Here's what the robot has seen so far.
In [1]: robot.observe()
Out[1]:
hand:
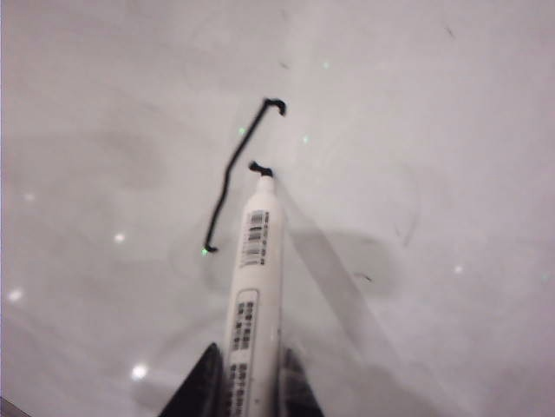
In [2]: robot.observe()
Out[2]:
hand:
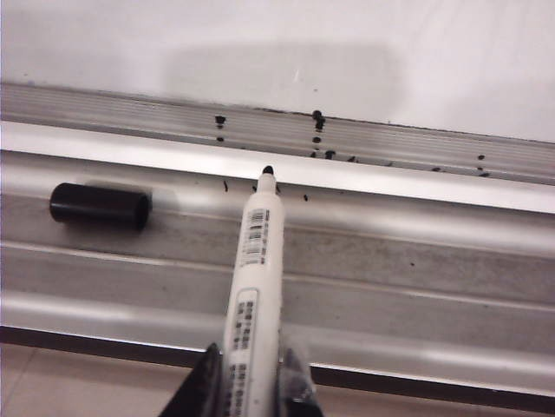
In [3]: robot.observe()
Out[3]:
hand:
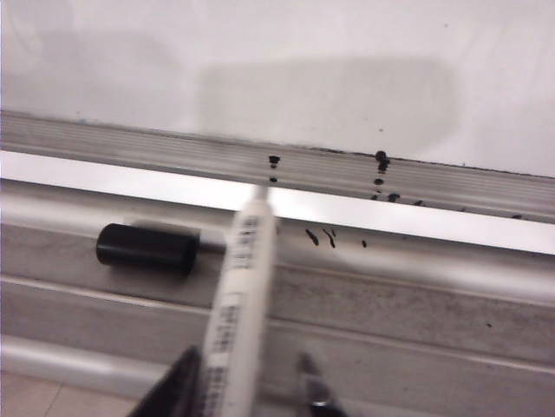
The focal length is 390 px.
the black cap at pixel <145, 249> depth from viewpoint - 145 mm
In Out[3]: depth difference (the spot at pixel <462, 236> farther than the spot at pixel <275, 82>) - 22 mm
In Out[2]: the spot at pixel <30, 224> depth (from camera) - 153 mm
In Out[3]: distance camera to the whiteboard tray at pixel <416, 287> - 144 mm
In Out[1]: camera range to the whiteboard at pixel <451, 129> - 137 mm
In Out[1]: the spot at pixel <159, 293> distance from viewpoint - 200 mm
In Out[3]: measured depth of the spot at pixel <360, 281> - 145 mm
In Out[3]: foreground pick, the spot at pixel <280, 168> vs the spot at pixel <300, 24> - the spot at pixel <300, 24>
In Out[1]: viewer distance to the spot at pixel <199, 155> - 171 mm
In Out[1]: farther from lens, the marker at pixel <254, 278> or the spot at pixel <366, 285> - the spot at pixel <366, 285>
